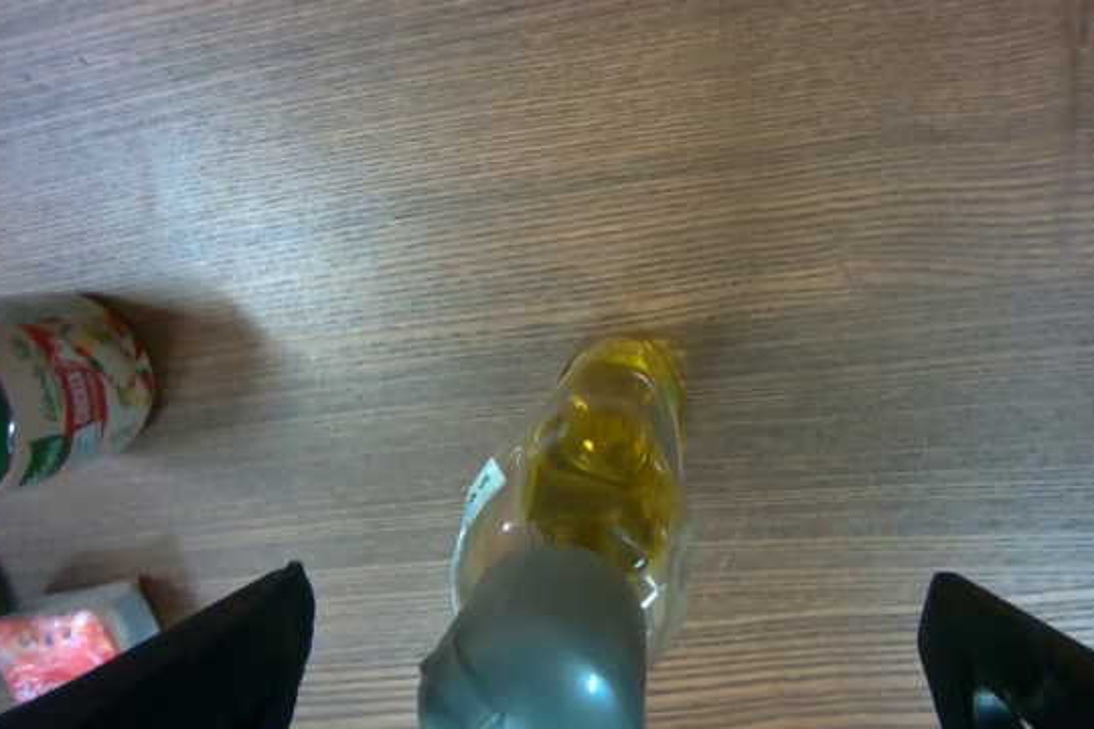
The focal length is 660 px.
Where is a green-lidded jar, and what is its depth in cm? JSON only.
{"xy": [61, 361], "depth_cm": 21.6}
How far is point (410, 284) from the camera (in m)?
0.243
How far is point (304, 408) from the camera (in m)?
0.255
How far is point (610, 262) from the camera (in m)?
0.235
